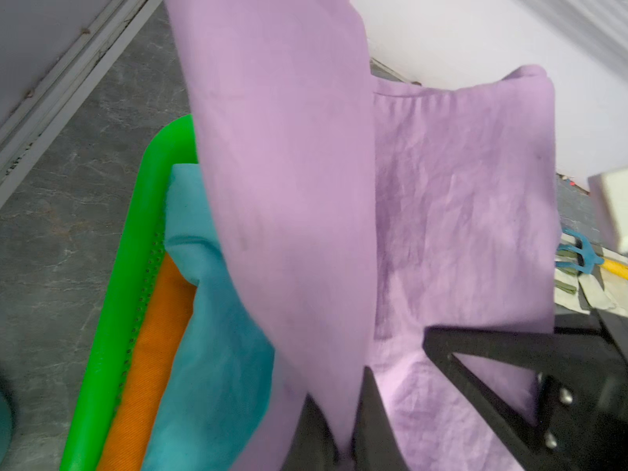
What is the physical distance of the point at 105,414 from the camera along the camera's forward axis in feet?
0.644

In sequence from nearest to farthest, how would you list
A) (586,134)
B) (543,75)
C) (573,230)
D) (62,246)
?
(543,75) → (62,246) → (586,134) → (573,230)

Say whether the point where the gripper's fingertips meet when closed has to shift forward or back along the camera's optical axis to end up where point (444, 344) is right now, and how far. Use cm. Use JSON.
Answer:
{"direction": "forward", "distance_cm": 4.2}

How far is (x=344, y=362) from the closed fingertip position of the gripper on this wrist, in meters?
0.026

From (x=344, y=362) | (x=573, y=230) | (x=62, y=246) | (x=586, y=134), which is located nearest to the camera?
(x=344, y=362)

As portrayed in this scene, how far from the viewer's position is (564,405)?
0.333 ft

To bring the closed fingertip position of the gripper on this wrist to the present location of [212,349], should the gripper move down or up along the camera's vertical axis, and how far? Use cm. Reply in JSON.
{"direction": "down", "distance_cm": 2.2}

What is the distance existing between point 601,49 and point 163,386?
654 mm

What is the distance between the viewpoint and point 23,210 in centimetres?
29.0

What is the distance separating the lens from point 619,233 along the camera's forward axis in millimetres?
87

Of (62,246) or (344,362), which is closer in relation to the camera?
(344,362)

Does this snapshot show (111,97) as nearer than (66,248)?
No

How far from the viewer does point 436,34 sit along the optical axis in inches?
15.97

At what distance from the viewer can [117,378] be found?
20.4 cm

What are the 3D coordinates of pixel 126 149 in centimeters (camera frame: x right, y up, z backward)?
(-21.6, 9.4, -32.6)

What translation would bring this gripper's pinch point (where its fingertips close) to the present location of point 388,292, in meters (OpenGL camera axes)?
(0.032, 0.021, -0.043)

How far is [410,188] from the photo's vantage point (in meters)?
0.135

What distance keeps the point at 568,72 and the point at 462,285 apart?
1.602 feet

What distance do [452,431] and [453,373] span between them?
0.099 ft

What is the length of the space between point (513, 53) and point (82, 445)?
0.644 meters

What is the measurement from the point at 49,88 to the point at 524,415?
21.58 inches

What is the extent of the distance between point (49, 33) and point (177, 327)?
387 millimetres

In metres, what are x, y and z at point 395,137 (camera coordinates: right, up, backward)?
(0.043, 0.048, -0.133)

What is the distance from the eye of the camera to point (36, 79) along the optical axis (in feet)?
1.170

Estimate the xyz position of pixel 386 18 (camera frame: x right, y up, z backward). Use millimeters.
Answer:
(117, 326, -411)

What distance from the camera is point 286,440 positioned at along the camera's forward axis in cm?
7.3
